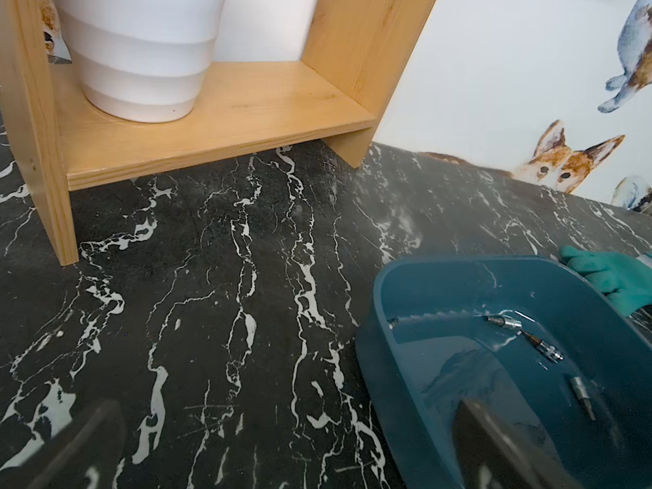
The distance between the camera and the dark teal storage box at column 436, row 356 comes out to 297 mm.
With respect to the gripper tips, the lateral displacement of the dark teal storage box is 123 mm to the right.
